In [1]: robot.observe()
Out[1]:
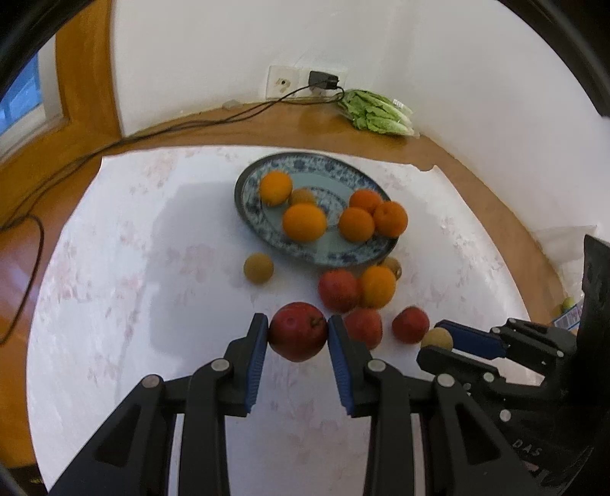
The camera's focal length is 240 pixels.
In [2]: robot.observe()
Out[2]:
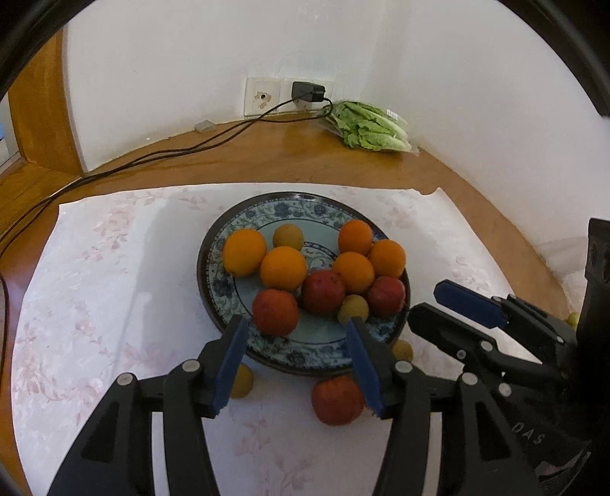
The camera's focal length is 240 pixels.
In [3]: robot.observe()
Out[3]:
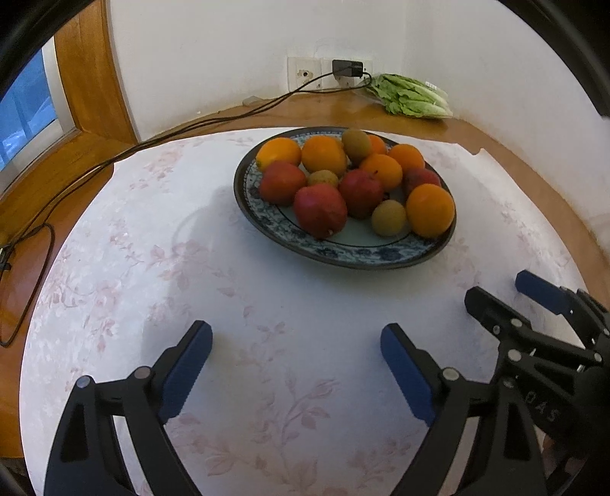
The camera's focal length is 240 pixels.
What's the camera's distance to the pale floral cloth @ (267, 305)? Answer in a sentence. The camera is 125 mm from the pale floral cloth @ (267, 305).
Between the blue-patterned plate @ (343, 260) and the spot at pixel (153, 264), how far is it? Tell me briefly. About 126 mm, straight-line.
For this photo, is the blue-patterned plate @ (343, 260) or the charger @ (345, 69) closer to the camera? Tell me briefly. Looks like the blue-patterned plate.
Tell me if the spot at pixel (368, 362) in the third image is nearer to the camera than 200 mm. Yes.
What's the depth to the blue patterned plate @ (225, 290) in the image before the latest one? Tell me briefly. Close to 164 mm.
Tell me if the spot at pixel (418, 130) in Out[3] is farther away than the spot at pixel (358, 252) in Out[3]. Yes.
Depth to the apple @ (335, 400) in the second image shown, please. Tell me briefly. Around 115 mm.
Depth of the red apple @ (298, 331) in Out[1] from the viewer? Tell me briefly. Close to 108 mm.
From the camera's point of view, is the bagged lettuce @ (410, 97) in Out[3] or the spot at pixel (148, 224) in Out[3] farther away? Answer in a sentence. My answer is the bagged lettuce @ (410, 97) in Out[3].
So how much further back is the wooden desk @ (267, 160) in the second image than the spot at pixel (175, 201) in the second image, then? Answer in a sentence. Depth difference is 96 mm.
